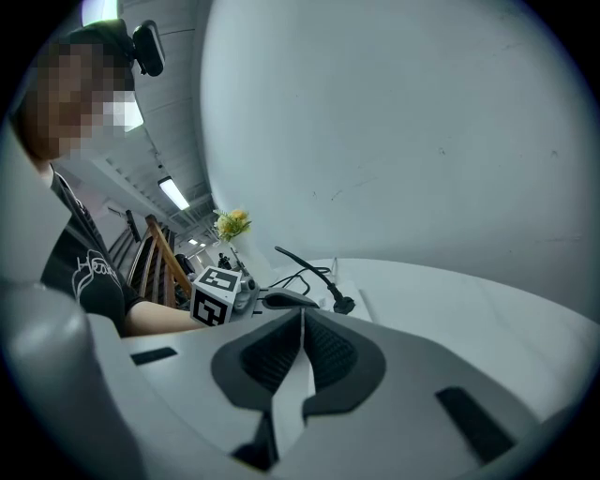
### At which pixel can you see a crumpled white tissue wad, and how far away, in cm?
This photo doesn't show any crumpled white tissue wad.

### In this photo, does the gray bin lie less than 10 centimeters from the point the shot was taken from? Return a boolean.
The camera can't see the gray bin from here.

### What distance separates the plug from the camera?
20.6 centimeters.

